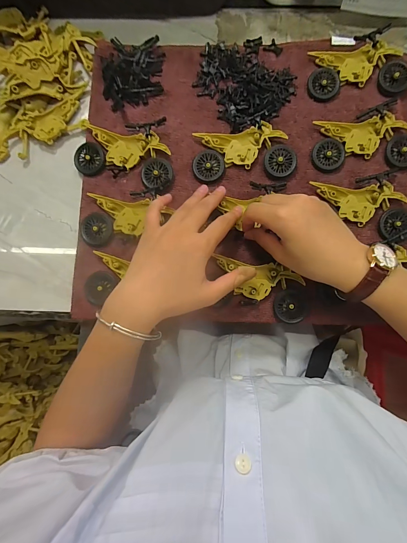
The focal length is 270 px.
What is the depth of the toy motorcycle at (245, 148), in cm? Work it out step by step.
Opposite edges: (192, 134), (287, 138)
Real size ≈ 11.2 cm
Apparent size = sqrt((287 - 192)^2 + (138 - 134)^2) = 95 px
Distance from the camera = focal length * real size / apparent size = 270 * 11.2 / 95 = 31.8 cm
